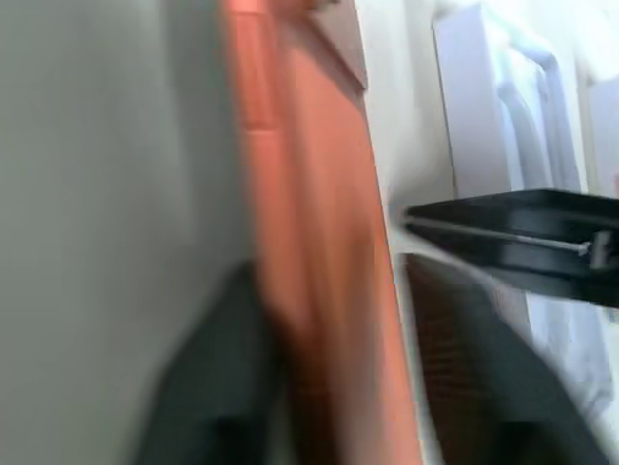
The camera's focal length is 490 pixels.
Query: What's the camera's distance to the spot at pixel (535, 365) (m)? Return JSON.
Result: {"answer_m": 0.065}
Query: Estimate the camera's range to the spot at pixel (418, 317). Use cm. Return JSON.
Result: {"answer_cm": 8.1}
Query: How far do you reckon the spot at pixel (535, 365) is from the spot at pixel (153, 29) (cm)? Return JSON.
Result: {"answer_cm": 9.5}
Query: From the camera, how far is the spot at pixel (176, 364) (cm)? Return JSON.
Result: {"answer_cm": 6.1}
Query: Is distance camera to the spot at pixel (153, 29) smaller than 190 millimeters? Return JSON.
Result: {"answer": true}
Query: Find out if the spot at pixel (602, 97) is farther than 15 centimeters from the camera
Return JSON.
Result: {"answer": true}
